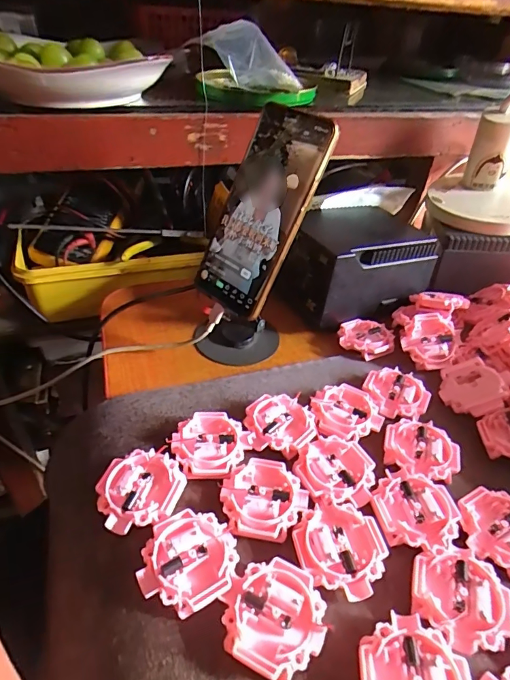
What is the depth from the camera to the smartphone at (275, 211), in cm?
35.9
